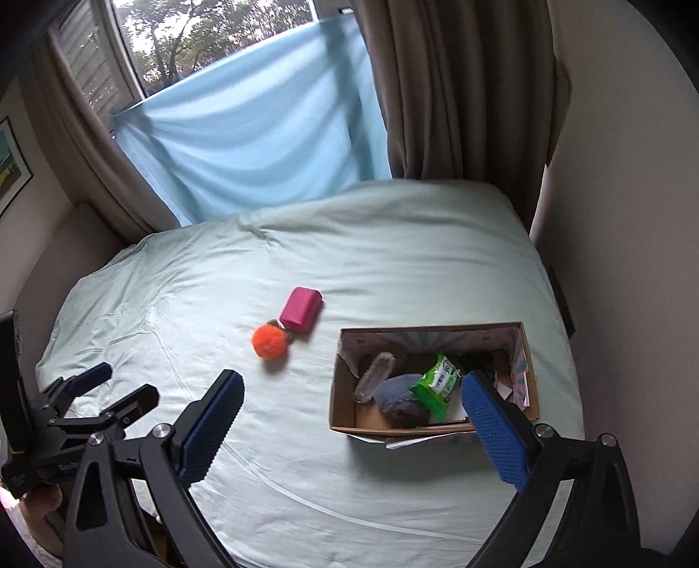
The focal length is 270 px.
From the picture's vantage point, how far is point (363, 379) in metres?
0.47

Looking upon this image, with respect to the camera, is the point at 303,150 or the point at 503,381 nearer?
the point at 503,381

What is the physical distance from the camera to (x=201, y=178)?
1.06m

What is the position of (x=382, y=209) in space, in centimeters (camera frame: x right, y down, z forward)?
(9.1, -25.0, 72.4)

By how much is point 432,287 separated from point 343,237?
0.29m

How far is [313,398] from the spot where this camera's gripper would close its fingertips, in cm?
41.3

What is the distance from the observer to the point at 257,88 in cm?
72.9

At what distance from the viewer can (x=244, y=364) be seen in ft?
1.90

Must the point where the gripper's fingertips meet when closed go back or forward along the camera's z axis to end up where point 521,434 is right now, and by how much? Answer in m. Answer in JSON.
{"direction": "back", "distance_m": 0.064}

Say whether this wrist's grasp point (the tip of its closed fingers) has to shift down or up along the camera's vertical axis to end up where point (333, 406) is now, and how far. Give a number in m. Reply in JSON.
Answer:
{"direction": "down", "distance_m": 0.128}

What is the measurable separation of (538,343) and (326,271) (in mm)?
526

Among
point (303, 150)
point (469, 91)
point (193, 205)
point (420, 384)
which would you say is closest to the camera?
point (420, 384)

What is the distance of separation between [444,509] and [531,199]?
37.01 inches

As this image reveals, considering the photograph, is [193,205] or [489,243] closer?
[489,243]

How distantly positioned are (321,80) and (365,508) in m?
1.19

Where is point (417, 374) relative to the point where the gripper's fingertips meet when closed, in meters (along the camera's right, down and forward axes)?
(0.111, 0.090, 0.299)

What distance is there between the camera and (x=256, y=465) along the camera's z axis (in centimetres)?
43.5

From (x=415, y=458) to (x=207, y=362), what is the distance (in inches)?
20.82

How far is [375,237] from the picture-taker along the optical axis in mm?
703

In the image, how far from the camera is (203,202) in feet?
3.85

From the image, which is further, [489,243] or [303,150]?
[303,150]

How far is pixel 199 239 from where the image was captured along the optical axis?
0.94 meters

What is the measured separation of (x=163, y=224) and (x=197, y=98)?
0.70 m

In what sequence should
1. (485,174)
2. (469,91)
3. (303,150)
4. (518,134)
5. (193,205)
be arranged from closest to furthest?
(469,91) → (518,134) → (485,174) → (303,150) → (193,205)

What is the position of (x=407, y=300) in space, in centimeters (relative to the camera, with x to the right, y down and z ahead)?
(12.3, 0.5, 57.5)

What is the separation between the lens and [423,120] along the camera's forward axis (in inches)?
24.40

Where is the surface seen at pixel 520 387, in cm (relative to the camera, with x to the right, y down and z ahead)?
(28.0, 14.7, 35.9)
